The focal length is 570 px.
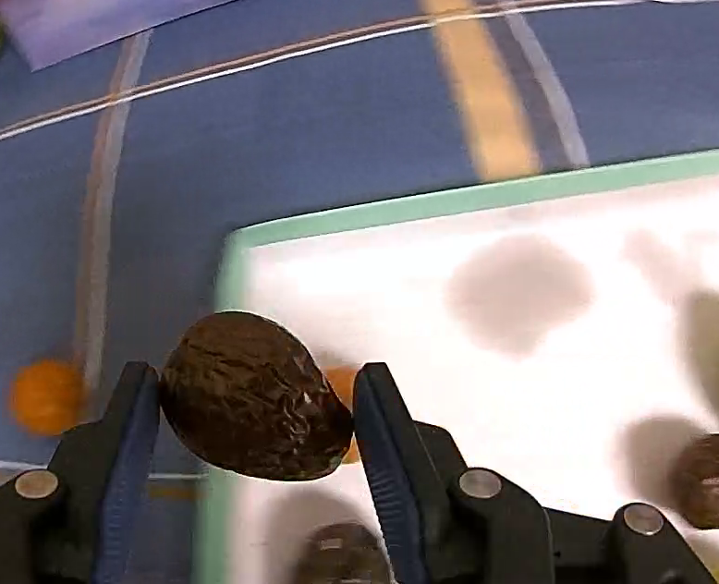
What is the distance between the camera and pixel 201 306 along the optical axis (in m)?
0.247

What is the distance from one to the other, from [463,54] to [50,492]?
10.60 inches

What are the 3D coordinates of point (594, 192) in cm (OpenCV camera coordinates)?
(9.7, -3.7, 21.4)

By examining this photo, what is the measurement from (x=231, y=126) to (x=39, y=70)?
205 mm

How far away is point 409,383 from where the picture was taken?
0.706 feet

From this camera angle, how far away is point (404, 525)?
8.0cm

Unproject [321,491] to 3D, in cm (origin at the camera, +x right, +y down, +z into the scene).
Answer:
(-1.2, 7.5, 20.5)

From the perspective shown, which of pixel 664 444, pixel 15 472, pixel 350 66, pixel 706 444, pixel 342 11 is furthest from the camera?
pixel 342 11

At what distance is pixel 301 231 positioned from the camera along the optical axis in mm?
227

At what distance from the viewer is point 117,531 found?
0.239ft

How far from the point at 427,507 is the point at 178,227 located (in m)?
0.221

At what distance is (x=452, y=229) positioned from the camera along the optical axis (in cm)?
22.9

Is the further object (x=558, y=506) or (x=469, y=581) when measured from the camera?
(x=558, y=506)

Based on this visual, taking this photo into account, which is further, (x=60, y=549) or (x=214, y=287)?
(x=214, y=287)

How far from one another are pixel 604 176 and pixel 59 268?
0.875 ft

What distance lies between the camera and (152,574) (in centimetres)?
20.2

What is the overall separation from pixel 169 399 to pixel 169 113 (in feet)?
0.753

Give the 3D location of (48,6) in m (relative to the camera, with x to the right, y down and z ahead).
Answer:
(-0.212, -0.200, 0.315)

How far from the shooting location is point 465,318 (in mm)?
221

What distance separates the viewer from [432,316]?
224 millimetres

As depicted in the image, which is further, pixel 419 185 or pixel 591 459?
pixel 419 185

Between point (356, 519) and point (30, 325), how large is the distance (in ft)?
0.631

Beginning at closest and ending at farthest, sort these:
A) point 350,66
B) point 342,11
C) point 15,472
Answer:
1. point 15,472
2. point 350,66
3. point 342,11
